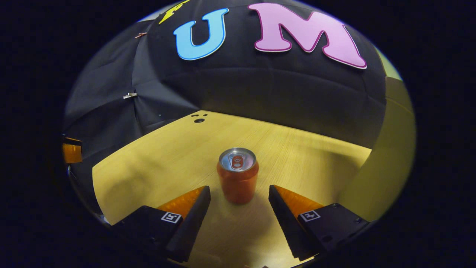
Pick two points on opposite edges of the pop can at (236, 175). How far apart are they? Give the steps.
Physical span ~ 5.6 cm
Edges: (218, 175), (257, 175)
Span in the image = 257 - 218 = 39 px
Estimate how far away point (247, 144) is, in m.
0.40
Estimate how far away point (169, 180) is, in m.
0.25
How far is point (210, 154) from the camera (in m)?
0.35
